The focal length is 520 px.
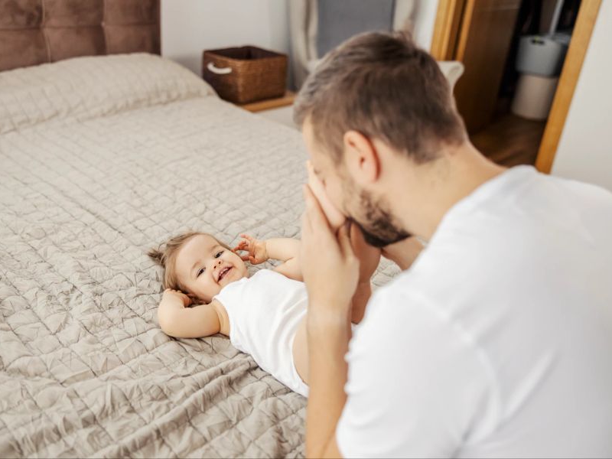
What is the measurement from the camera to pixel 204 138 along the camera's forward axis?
229cm

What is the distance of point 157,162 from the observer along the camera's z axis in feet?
6.73

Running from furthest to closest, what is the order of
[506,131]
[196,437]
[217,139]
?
1. [506,131]
2. [217,139]
3. [196,437]

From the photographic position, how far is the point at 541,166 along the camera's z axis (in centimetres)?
311

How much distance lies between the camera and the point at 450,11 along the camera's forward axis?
3162 millimetres

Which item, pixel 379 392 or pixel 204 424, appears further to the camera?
pixel 204 424

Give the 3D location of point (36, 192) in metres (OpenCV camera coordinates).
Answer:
(-0.92, -0.13, 1.77)

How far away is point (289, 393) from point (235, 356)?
16 centimetres

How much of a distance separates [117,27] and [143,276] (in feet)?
5.98

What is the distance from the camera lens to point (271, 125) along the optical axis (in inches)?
99.4

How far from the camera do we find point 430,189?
735 mm

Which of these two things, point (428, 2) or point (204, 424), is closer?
point (204, 424)

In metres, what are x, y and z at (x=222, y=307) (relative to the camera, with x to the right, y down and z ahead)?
(-0.20, 0.19, 1.24)

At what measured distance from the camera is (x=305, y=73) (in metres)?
3.51

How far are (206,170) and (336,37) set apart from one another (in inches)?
69.8

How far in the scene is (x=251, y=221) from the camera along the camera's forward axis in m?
1.68

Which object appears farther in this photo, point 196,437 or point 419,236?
point 196,437

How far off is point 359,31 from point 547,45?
1.74 metres

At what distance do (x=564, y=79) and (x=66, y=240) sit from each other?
2639mm

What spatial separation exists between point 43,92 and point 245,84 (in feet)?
3.43

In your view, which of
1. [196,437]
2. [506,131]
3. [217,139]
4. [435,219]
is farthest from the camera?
[506,131]

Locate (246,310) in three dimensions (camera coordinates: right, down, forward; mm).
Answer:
(-134, 182, 1172)

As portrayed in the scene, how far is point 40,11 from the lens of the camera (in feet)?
7.94
